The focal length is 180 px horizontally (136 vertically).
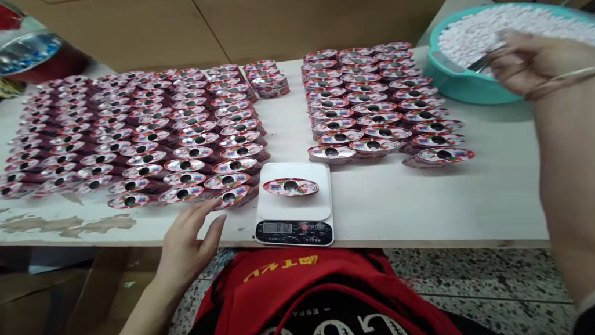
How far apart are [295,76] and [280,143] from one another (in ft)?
0.929

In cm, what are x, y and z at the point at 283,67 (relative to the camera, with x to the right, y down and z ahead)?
(-4.2, -40.2, 50.8)

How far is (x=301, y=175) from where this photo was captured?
0.365 meters

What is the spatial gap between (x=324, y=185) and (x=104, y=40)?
8.192 feet

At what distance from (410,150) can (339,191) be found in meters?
0.183

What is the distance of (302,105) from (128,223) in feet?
1.813

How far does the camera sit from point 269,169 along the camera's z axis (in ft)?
1.230

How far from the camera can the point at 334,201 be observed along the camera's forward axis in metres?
0.386

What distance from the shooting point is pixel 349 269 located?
18.5 cm

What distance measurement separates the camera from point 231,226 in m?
0.394

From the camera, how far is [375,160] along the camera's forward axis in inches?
15.49

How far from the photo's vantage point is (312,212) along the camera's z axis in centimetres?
35.4

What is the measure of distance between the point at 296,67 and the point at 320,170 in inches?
16.89

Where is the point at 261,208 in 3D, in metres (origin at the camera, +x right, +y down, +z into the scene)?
(-0.070, 0.103, 0.362)

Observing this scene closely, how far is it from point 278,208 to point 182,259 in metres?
0.166

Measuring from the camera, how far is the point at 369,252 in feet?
1.412

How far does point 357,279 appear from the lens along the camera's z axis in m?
0.177

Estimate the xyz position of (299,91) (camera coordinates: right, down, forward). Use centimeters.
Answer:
(0.4, -27.8, 47.2)
